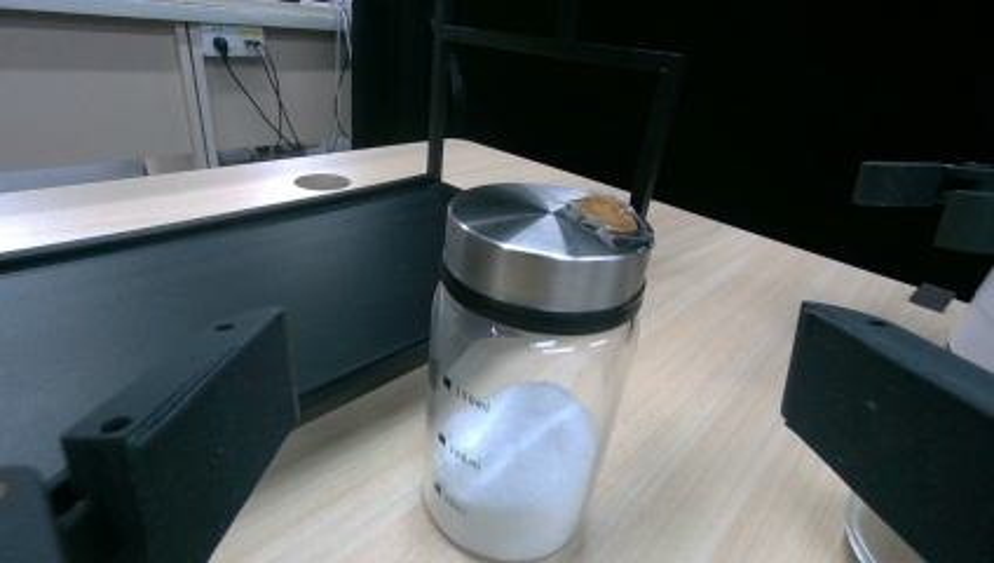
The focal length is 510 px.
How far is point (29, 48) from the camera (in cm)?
114.9
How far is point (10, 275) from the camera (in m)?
0.261
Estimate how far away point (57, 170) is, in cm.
125.6
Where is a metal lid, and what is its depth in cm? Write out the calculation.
Location: (547, 242)
Edges: (447, 231), (646, 264)
Size in pixels = √((646 - 447)² + (264 - 231)²) = 202 px
True size ≈ 4.9 cm
Depth = focal length × true size / size in pixels = 510 × 4.9 / 202 = 12.4 cm
